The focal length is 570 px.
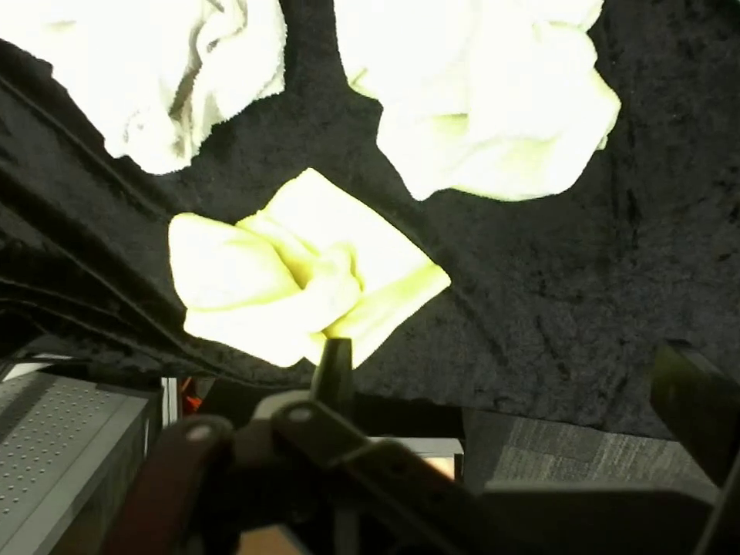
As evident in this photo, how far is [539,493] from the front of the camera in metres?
0.094

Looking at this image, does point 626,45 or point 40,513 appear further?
point 40,513

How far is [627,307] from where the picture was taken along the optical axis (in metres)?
0.433

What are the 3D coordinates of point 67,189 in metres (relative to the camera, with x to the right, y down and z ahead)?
(-0.226, -0.066, 0.436)

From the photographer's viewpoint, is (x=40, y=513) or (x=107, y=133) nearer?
(x=107, y=133)

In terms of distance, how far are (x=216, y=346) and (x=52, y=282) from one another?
0.132m

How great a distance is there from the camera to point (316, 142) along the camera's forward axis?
40.7cm

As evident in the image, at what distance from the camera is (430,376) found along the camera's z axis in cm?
47.1

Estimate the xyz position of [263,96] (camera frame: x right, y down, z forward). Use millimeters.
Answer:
(-71, -121, 382)

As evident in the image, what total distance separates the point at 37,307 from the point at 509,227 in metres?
0.358

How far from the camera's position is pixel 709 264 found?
415 millimetres

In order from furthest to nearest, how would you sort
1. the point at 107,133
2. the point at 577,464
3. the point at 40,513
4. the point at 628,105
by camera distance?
the point at 577,464, the point at 40,513, the point at 107,133, the point at 628,105

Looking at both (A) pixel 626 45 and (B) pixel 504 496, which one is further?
(A) pixel 626 45

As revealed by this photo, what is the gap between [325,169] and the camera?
414mm

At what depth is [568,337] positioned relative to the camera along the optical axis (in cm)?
44.7

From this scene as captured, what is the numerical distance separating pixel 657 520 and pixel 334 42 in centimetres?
36.0

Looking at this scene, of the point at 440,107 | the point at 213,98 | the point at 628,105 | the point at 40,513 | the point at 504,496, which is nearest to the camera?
the point at 504,496

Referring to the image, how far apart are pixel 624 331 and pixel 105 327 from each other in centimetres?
40.7

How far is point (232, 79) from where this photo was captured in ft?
1.147

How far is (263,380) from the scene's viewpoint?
486mm

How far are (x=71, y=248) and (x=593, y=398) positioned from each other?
0.434 meters

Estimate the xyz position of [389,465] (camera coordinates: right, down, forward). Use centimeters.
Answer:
(0.3, 3.0, 9.1)

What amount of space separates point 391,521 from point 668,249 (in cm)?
40.3
